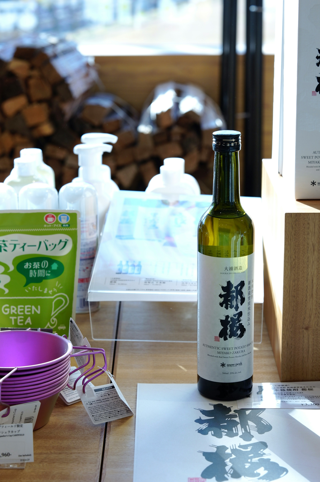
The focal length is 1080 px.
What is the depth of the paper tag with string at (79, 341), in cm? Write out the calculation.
Edge pixels: (75, 322), (81, 373)
Actual size ~ 6.0 cm
Apparent size = sqrt((81 - 75)**2 + (373 - 322)**2) = 51 px
Distance from the camera = focal length * actual size / apparent size = 1080 * 6.0 / 51 = 127.1 cm
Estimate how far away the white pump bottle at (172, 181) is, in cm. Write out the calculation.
Edge pixels: (145, 190), (200, 190)
Actual size ~ 7.7 cm
Apparent size = 200 - 145 = 55 px
Distance from the camera = focal length * actual size / apparent size = 1080 * 7.7 / 55 = 151.2 cm
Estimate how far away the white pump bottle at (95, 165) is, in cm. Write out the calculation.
Edge pixels: (99, 132), (99, 193)
Actual size ~ 8.5 cm
Apparent size = 193 - 132 = 61 px
Distance from the camera = focal length * actual size / apparent size = 1080 * 8.5 / 61 = 150.5 cm
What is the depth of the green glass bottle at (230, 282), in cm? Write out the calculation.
Edge pixels: (226, 130), (225, 399)
Actual size ~ 30.0 cm
Apparent size = sqrt((226 - 225)**2 + (399 - 130)**2) = 269 px
Distance from the camera = focal length * actual size / apparent size = 1080 * 30.0 / 269 = 120.4 cm
